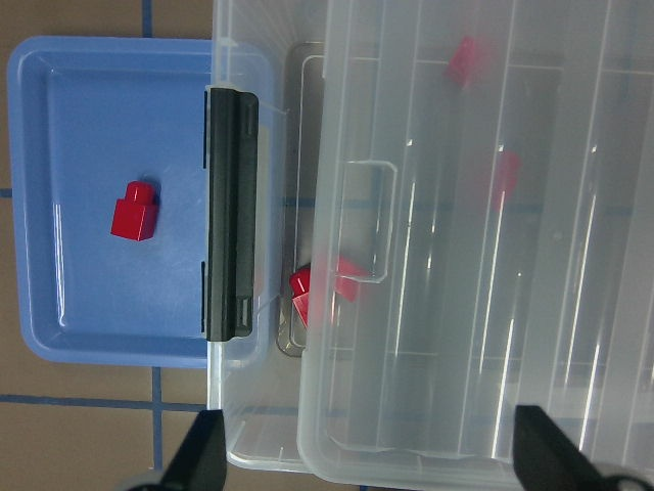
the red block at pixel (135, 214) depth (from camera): 492 millimetres.
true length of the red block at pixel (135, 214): 61 millimetres.
